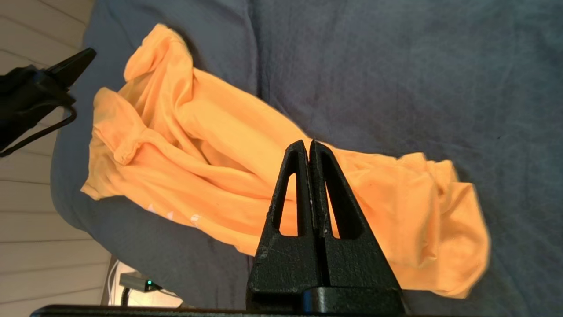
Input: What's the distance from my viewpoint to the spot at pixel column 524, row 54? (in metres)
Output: 0.190 metres
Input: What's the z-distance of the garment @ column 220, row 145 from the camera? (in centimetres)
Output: 29.7 centimetres
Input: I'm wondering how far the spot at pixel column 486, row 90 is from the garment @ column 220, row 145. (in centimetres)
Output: 23.5 centimetres
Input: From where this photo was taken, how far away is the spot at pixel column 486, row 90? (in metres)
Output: 0.198 metres
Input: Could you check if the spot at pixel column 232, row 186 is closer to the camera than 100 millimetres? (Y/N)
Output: N
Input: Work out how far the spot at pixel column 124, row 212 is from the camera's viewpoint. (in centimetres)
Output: 42.9 centimetres
